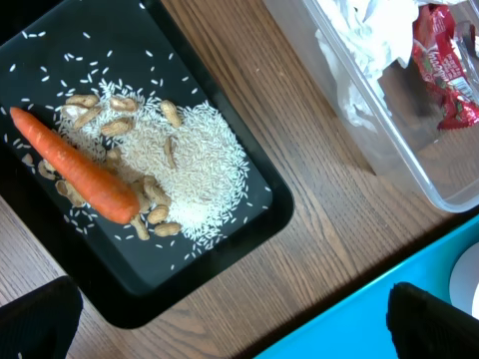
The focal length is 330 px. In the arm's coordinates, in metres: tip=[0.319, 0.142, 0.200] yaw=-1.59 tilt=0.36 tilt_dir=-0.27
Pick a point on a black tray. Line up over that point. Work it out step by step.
Black tray: pixel (131, 298)
Spot straight below the gripper: (214, 193)
Offset right in the image ≈ -0.078 m
Offset up in the image ≈ -0.101 m
Image right, in the arm's axes = (cos(yaw), sin(yaw)) = (cos(-1.59), sin(-1.59)) = (-0.019, -1.000)
Image up, in the arm's axes = (-sin(yaw), cos(yaw)) = (1.000, -0.019)
Move = offset right × image right + offset up × image up = -0.078 × (-0.019, -1.000) + (-0.101) × (1.000, -0.019) = (-0.100, 0.080) m
Goal = tip + move = (0.319, 0.142) + (-0.100, 0.080) = (0.219, 0.222) m
Distance to move = √((-0.100)² + 0.080²) = 0.128 m
Lined up before the move (within 0.02 m)? 0.128 ≥ 0.02, so no
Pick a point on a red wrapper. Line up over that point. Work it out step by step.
Red wrapper: pixel (435, 56)
Spot straight below the gripper: (214, 193)
Offset right in the image ≈ 0.172 m
Offset up in the image ≈ 0.116 m
Image right, in the arm's axes = (cos(yaw), sin(yaw)) = (cos(-1.59), sin(-1.59)) = (-0.019, -1.000)
Image up, in the arm's axes = (-sin(yaw), cos(yaw)) = (1.000, -0.019)
Move = offset right × image right + offset up × image up = 0.172 × (-0.019, -1.000) + 0.116 × (1.000, -0.019) = (0.113, -0.174) m
Goal = tip + move = (0.319, 0.142) + (0.113, -0.174) = (0.432, -0.032) m
Distance to move = √(0.113² + (-0.174)²) = 0.207 m
Lined up before the move (within 0.02 m)? 0.207 ≥ 0.02, so no
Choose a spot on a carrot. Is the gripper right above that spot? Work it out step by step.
Carrot: pixel (107, 193)
Spot straight below the gripper: (214, 193)
Offset right in the image ≈ -0.087 m
Offset up in the image ≈ 0.004 m
Image right, in the arm's axes = (cos(yaw), sin(yaw)) = (cos(-1.59), sin(-1.59)) = (-0.019, -1.000)
Image up, in the arm's axes = (-sin(yaw), cos(yaw)) = (1.000, -0.019)
Move = offset right × image right + offset up × image up = -0.087 × (-0.019, -1.000) + 0.004 × (1.000, -0.019) = (0.006, 0.087) m
Goal = tip + move = (0.319, 0.142) + (0.006, 0.087) = (0.325, 0.229) m
Distance to move = √(0.006² + 0.087²) = 0.087 m
Lined up (within 0.02 m)? 0.087 ≥ 0.02, so no
